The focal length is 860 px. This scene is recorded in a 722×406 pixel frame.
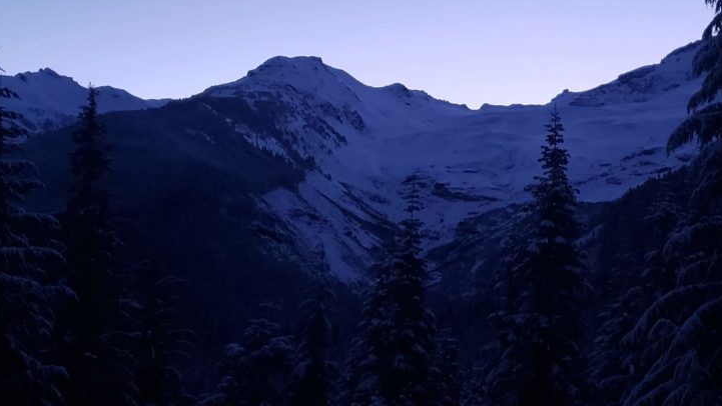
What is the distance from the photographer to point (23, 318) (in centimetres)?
1637

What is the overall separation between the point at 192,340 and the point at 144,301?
158 inches

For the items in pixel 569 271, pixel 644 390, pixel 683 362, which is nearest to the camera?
pixel 683 362

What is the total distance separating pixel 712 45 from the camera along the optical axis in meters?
14.3

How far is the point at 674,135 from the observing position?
15.1 m

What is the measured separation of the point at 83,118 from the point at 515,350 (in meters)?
14.1

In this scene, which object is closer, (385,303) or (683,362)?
(683,362)

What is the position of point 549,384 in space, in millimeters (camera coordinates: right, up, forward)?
(5270, -5060, 23901)

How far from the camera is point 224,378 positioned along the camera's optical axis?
35304mm

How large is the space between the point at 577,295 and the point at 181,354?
46.7 feet

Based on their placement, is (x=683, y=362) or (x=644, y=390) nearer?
(x=683, y=362)

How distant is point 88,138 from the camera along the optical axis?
25.6m

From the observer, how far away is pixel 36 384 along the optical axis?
1684cm

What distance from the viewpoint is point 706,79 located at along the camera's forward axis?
14587mm

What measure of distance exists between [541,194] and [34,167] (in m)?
13.5

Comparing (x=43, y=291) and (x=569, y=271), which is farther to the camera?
(x=569, y=271)

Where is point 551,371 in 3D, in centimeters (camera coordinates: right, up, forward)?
(532, -470, 2387)

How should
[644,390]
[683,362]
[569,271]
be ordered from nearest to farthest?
1. [683,362]
2. [644,390]
3. [569,271]

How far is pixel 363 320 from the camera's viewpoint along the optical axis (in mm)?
28785

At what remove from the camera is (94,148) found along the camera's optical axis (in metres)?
25.4

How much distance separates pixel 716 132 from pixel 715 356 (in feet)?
12.8

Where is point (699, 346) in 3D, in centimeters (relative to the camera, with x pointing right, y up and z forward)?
(597, -256, 1473)

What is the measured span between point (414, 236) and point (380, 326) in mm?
2991
